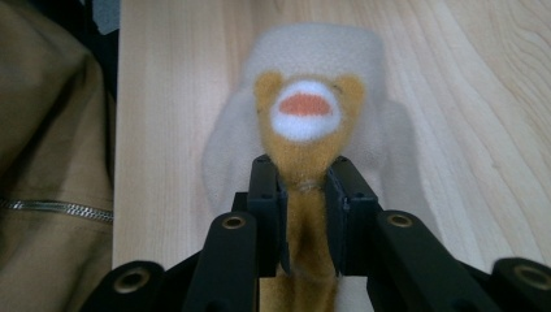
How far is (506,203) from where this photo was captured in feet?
0.511

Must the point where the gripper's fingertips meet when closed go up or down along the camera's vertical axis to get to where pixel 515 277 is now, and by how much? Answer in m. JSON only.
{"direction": "down", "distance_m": 0.016}

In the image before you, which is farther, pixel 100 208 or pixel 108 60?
pixel 108 60

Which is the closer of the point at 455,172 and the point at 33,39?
the point at 455,172

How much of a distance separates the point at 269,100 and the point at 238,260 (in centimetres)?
8.5

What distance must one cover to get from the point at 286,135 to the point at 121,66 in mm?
167

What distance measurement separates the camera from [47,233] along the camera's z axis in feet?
0.612

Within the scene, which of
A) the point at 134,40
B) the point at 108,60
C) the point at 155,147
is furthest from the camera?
the point at 108,60

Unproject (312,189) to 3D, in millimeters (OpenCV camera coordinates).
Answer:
(13, 12, 100)

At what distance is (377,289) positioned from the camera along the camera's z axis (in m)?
0.070

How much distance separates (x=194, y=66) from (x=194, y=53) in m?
0.011

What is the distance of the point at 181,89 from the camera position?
198 mm

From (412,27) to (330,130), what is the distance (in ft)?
0.440

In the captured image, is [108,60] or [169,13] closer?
[169,13]

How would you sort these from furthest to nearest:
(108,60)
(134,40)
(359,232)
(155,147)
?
(108,60), (134,40), (155,147), (359,232)

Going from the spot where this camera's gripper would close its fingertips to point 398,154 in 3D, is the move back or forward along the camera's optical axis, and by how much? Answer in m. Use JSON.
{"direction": "forward", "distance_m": 0.056}

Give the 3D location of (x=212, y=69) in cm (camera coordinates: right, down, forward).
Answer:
(-4.4, -6.1, 19.9)

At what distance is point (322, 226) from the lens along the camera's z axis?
0.321 feet

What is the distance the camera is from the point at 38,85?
8.17 inches

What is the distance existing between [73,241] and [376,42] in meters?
0.241

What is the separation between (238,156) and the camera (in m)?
0.159

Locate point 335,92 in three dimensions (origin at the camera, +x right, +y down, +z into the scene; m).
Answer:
(0.026, -0.027, 0.121)

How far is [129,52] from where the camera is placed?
212mm

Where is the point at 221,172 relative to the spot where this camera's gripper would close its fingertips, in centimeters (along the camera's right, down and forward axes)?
(-4.1, 0.3, 5.5)

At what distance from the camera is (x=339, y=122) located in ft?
0.364

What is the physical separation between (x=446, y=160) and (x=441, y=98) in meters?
0.040

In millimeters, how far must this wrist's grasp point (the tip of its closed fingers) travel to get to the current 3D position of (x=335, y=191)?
31
